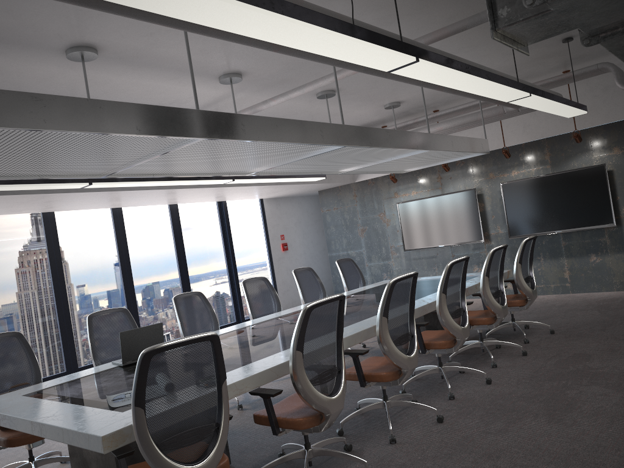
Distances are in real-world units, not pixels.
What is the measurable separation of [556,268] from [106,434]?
26.1 feet

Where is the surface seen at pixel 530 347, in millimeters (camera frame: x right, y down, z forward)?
(2360, 1221, 5838)

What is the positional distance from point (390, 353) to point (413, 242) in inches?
257

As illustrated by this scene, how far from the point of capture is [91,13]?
3828 millimetres

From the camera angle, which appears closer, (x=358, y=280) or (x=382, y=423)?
(x=382, y=423)

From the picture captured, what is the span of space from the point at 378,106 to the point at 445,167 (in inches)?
68.9

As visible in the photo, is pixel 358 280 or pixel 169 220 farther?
pixel 169 220

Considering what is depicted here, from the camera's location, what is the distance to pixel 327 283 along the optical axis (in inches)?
512

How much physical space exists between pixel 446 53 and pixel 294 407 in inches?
122

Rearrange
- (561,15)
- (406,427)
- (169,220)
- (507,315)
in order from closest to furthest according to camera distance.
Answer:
(561,15) < (406,427) < (507,315) < (169,220)

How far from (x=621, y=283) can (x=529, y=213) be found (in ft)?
5.59

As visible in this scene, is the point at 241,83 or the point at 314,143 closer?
the point at 314,143

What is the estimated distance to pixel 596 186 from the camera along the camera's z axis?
26.9 feet

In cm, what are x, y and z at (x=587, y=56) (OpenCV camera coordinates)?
(366, -237, 720)

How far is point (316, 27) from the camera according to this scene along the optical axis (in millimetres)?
2440

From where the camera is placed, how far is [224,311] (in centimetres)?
1064

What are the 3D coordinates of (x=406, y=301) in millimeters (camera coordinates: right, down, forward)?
(743, 528, 4239)

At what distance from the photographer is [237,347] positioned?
4422 millimetres

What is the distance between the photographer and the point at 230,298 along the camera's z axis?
10.8 metres

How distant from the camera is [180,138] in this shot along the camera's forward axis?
3.57m

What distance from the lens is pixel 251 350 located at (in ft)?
13.7

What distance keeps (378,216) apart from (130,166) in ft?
23.9

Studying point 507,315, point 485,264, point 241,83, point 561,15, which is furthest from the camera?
point 507,315
